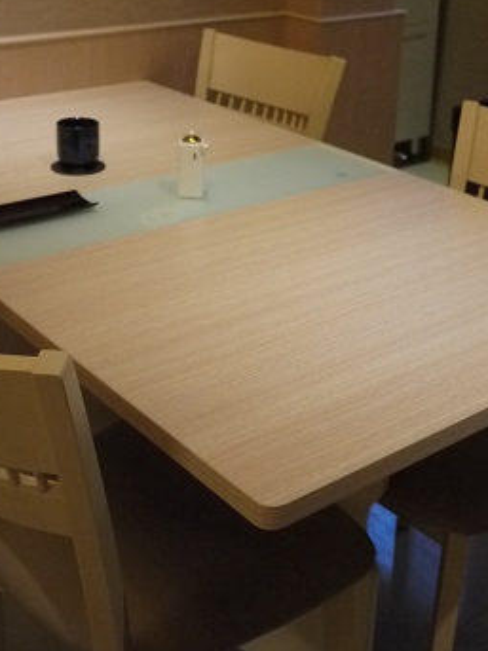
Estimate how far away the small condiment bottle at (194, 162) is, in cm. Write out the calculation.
Opposite edges: (193, 132), (190, 200)
Real span ≈ 10.7 cm
Span in pixels = √((193 - 190)² + (200 - 132)²) = 68 px
Focal length ≈ 980 px
Distance from the camera = focal length · real span / span in pixels = 980 · 10.7 / 68 = 154.2 cm
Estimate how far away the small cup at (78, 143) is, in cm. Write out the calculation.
Opposite edges: (77, 116), (77, 171)
Real span ≈ 9.2 cm
Span in pixels = 171 - 116 = 55 px
Distance from the camera = focal length · real span / span in pixels = 980 · 9.2 / 55 = 163.9 cm
